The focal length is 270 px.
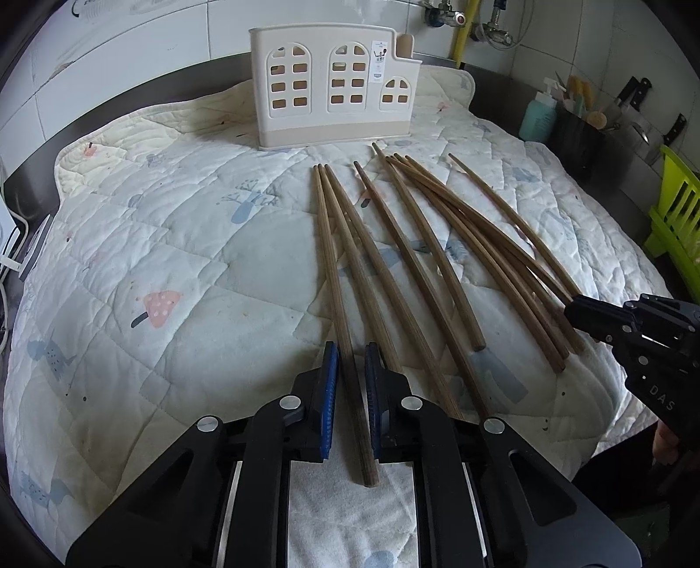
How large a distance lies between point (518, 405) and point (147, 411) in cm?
18.9

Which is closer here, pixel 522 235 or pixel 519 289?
pixel 519 289

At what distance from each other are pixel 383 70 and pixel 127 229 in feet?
0.985

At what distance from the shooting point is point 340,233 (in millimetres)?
177

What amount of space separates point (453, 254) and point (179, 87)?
0.411m

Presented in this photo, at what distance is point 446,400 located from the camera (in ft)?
0.367

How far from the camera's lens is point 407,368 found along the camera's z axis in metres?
0.124

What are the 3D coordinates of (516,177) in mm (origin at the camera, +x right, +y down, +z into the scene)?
(197, -126, 264)

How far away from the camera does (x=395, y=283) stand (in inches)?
5.98

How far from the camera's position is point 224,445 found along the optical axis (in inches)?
2.46

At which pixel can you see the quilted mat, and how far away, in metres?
(153, 245), 0.163 metres

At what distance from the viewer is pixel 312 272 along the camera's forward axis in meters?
0.156

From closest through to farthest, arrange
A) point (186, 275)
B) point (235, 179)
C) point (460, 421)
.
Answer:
point (460, 421) < point (186, 275) < point (235, 179)

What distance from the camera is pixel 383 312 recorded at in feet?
0.467

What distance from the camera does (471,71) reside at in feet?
1.275

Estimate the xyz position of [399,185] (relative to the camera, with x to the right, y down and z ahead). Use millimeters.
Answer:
(40, -82, 215)

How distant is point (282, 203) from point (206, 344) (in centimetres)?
12.1
